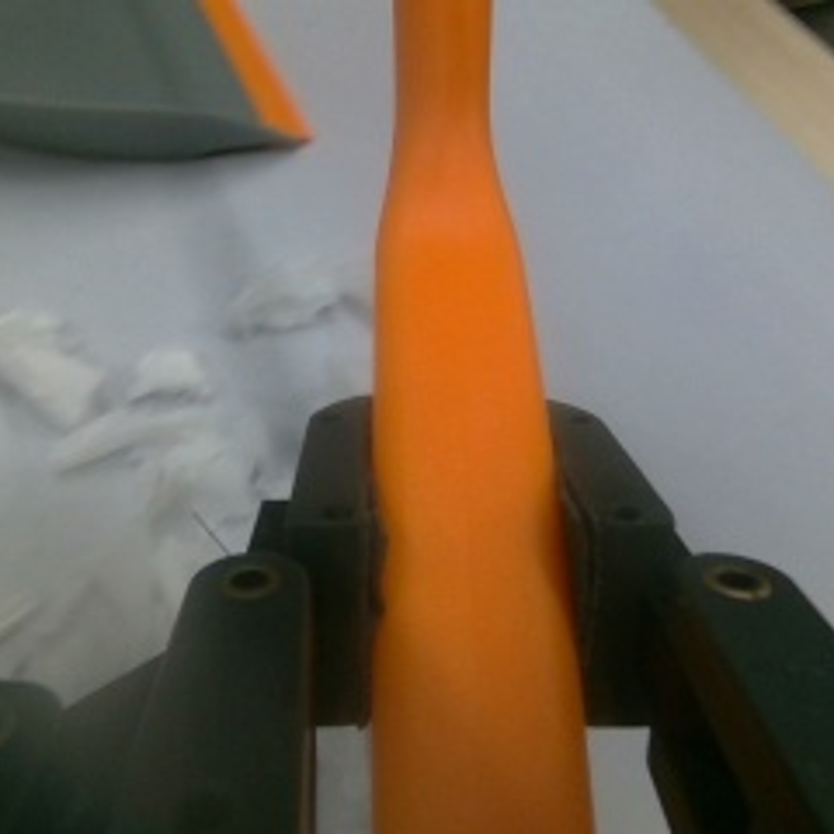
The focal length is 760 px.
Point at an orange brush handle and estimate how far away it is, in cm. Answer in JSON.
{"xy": [481, 714], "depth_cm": 7.3}
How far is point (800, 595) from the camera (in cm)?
6.7
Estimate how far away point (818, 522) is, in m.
0.198
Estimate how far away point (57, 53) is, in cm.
27.3
